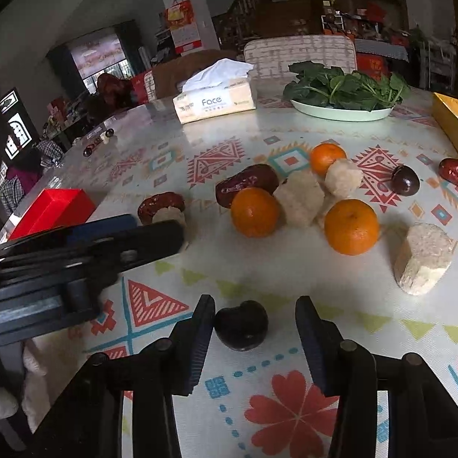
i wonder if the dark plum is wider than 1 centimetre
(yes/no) yes
